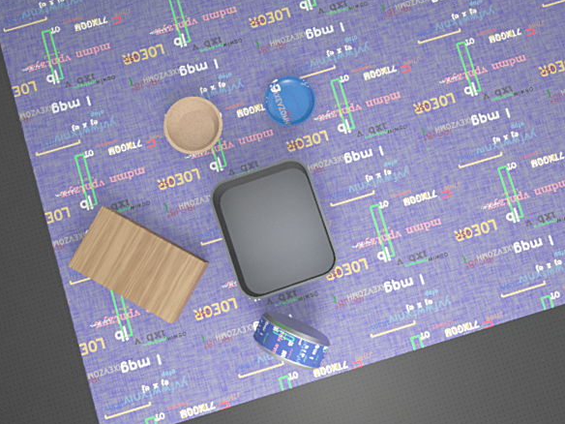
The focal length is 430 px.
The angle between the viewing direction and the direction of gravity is 7 deg.
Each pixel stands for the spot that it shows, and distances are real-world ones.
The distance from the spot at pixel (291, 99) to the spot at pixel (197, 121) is 12.4 centimeters.
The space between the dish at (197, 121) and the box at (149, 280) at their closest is 10.4 centimeters.
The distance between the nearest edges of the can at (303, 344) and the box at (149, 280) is 9.2 centimeters.
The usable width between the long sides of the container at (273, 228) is 11.5 centimeters.
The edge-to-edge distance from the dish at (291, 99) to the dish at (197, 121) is 5.6 centimeters.
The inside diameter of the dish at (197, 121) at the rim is 6.5 centimeters.
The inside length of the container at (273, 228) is 13.9 centimeters.
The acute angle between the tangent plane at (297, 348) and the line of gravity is 79 deg.
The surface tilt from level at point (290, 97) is 0 deg.
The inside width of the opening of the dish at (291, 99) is 6.1 centimeters.
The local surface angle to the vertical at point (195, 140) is 89 deg.
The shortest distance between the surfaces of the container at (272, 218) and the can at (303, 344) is 1.6 centimeters.
